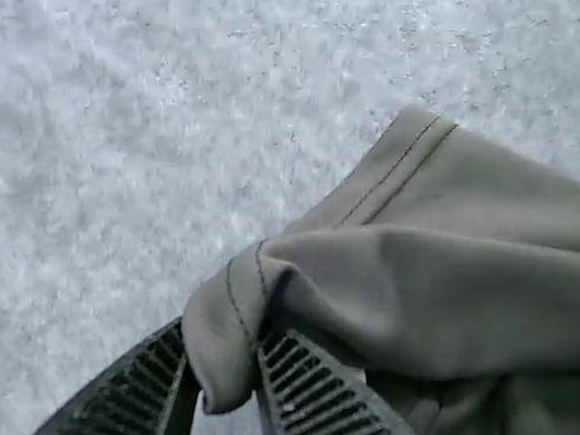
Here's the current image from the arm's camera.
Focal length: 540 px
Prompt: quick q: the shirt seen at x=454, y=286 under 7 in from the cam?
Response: yes

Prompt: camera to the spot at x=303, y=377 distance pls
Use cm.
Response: about 10.3 cm

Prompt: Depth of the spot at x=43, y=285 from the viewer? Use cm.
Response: about 18.2 cm

